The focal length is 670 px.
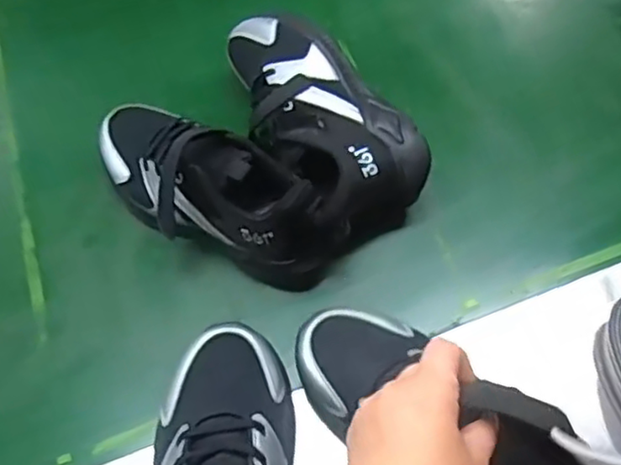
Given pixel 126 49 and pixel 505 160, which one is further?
pixel 126 49

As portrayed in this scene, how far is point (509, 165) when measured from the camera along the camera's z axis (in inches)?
23.71

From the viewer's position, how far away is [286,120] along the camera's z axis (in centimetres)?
54.9

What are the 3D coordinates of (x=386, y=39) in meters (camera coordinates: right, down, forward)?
(0.081, -0.204, 0.696)

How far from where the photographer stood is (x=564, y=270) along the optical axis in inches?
21.91

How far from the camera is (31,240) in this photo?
1.944 ft

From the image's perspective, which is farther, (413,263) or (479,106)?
(479,106)

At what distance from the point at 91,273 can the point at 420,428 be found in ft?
1.18

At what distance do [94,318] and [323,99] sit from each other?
0.859 ft

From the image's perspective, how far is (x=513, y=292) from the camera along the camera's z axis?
0.55m

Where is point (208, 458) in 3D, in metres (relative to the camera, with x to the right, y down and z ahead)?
(-0.061, 0.138, 0.410)

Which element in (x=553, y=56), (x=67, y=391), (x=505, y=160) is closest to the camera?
(x=67, y=391)

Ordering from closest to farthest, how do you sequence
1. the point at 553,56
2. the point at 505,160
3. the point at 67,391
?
the point at 67,391
the point at 505,160
the point at 553,56

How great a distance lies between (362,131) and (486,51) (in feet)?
0.76

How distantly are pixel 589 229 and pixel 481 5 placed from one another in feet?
0.95

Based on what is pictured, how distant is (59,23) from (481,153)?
44.3 centimetres

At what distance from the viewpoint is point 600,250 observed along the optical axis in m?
0.56

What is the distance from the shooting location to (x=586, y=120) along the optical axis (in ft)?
2.05

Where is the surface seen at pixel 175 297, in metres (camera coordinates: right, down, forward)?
(-0.112, 0.054, 0.563)

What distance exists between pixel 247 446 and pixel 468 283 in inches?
9.42

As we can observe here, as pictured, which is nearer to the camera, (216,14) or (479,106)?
(479,106)

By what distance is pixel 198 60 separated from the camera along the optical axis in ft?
2.32

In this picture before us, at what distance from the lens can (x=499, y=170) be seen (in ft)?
1.97
